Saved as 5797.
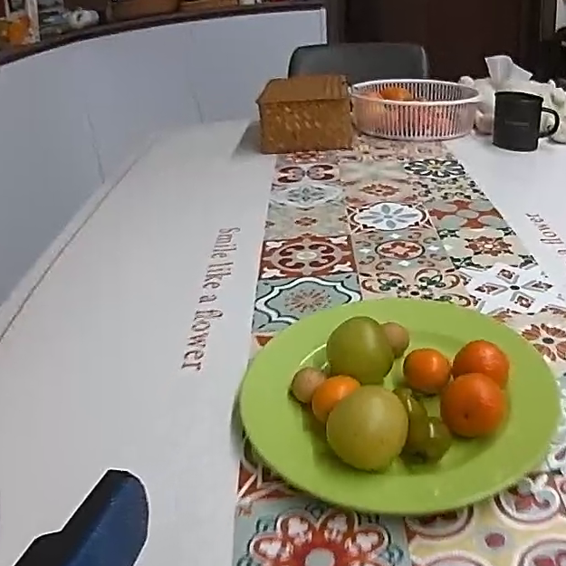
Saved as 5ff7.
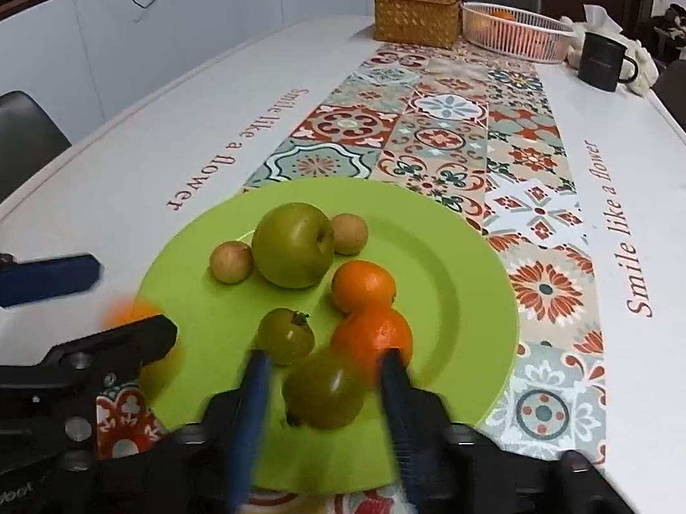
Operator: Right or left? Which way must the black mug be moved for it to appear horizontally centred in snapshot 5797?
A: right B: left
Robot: B
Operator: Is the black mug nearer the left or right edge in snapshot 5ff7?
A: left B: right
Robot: B
